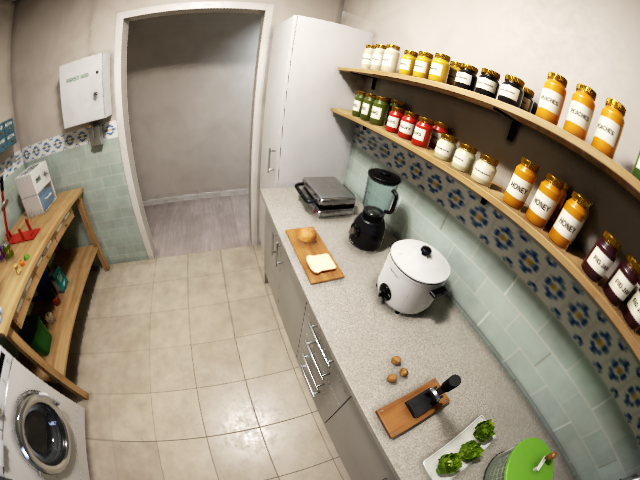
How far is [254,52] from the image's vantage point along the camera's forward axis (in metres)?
2.11

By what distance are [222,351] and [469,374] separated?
58.05 inches

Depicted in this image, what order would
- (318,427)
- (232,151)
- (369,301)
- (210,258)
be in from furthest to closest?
1. (232,151)
2. (210,258)
3. (318,427)
4. (369,301)

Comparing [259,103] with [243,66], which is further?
[243,66]

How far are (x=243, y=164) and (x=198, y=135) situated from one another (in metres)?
0.70

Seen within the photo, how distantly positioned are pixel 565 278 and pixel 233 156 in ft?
10.42

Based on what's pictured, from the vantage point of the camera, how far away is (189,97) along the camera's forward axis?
2.15m

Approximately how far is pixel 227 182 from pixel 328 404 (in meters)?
2.81

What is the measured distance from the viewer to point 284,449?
104.7cm

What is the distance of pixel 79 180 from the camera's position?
127.7 centimetres

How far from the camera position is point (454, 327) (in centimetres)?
86.0

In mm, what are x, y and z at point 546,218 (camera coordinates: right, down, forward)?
(582, -55, 448)

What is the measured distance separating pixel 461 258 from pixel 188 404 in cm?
169.1

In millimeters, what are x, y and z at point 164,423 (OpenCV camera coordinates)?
(-932, 1099, 988)

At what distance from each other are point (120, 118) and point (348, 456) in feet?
8.03

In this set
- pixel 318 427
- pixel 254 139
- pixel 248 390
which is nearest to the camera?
pixel 318 427

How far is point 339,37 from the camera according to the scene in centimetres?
107.3

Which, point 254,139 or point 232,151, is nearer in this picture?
point 254,139

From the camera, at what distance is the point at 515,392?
61.0 centimetres

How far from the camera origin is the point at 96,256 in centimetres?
170.5

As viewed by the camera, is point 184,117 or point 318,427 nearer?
point 318,427

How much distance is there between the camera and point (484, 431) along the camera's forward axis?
46.6cm

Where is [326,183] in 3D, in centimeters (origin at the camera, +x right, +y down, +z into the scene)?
(3.8, -33.1, 142.9)
